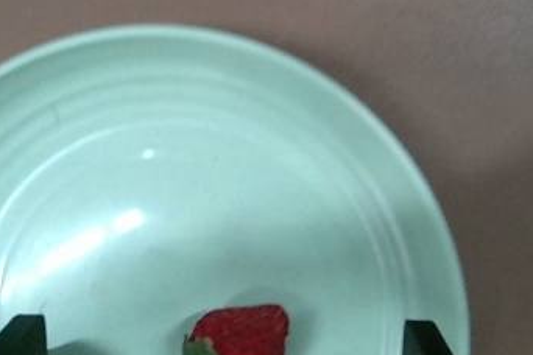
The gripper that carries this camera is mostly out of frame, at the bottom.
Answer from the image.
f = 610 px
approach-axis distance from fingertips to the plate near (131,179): 5.1cm
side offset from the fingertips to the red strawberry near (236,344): 0.2cm right
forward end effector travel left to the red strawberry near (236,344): 1.9cm
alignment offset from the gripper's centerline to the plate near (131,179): 3.6cm left, 3.9cm up
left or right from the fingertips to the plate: Left
